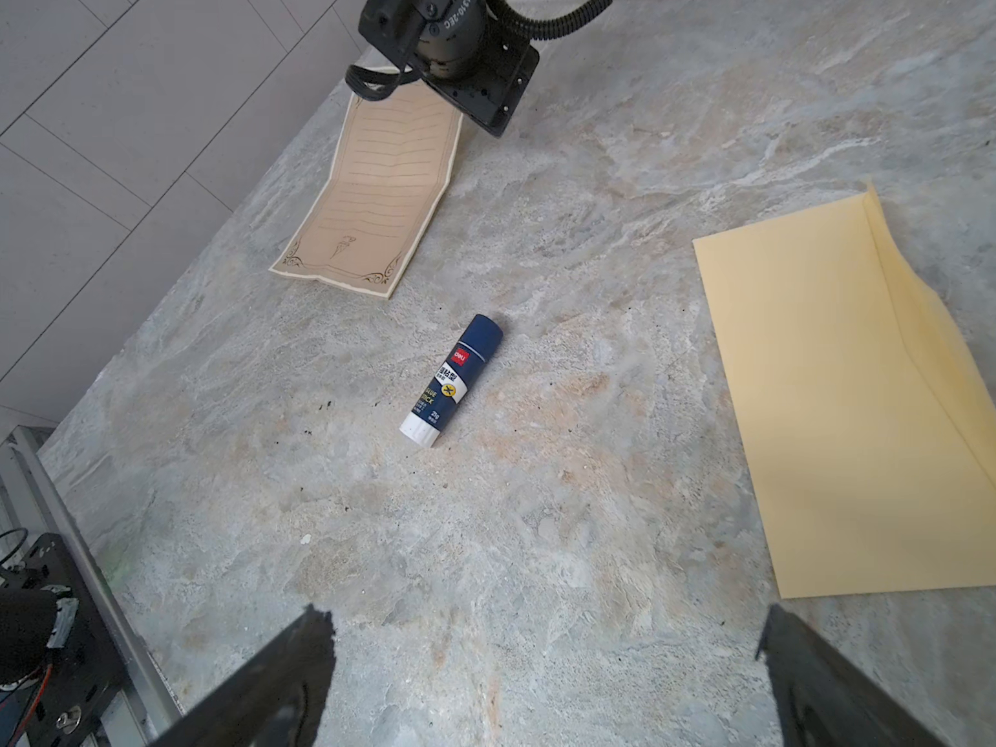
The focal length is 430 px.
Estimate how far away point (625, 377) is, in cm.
28.8
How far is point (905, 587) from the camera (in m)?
0.200
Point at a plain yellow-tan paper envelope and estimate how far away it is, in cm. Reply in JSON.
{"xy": [854, 402], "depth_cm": 23.7}
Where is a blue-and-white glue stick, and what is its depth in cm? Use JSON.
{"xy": [450, 380], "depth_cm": 30.7}
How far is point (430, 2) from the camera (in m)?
0.225
